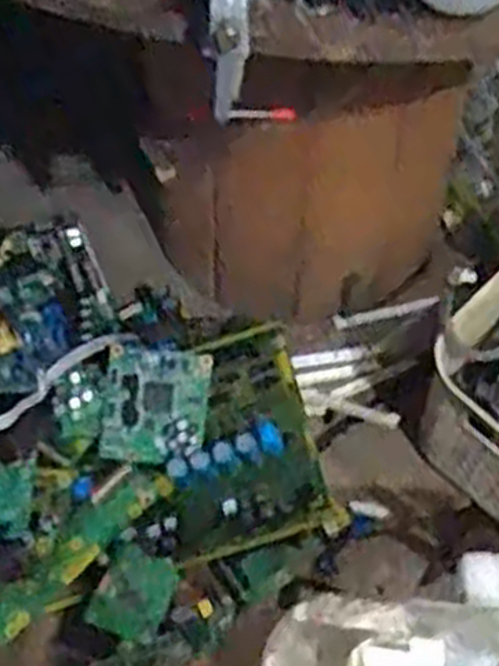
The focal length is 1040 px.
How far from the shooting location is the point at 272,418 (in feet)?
2.826

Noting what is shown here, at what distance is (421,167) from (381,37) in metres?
0.387

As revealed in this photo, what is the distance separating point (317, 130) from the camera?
33.72 inches

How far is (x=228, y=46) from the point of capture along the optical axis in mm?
492

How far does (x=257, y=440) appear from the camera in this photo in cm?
85.1

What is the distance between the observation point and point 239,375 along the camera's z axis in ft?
2.924

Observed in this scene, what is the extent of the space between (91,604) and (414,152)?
0.454 metres

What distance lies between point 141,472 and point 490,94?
23.57 inches

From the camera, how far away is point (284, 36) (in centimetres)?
52.5

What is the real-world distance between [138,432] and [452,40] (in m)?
0.457

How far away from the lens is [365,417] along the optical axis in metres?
0.932

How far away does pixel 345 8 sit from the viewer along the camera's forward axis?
20.63 inches

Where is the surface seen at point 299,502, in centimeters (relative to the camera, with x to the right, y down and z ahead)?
(4.1, 13.7, 83.5)

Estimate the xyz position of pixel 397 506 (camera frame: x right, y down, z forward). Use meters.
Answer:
(0.128, 0.150, 0.883)

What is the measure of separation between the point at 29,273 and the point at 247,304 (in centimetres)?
19.9

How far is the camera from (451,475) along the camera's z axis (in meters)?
0.865

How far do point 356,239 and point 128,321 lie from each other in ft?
0.731

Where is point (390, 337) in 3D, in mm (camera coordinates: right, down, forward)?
(137, 4, 997)
